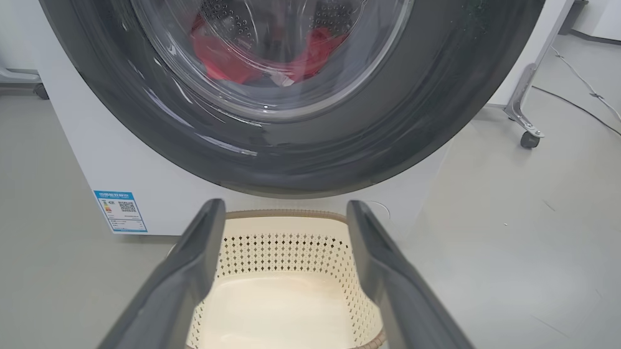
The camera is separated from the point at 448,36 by 0.346m.
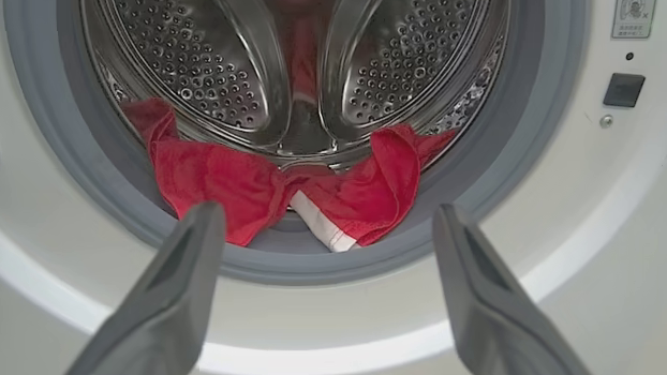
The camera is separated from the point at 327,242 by 0.385m.
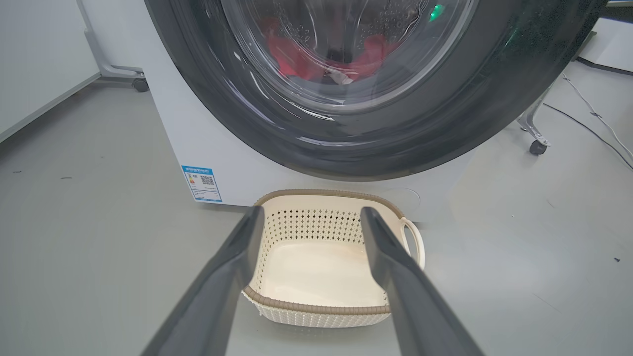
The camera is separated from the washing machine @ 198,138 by 0.466m.
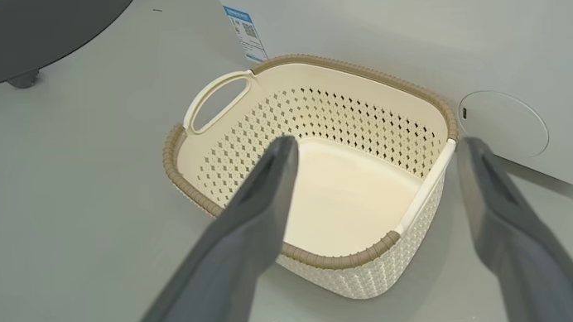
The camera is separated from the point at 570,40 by 0.332m.
